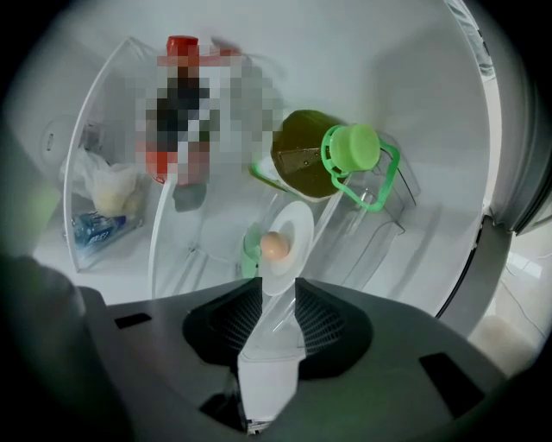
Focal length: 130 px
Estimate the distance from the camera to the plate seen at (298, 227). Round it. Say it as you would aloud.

eighteen centimetres

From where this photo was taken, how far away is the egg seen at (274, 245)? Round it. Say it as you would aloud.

eighteen centimetres

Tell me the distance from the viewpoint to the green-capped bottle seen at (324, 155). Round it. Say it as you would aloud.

nine centimetres

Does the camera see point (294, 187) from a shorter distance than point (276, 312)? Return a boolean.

true

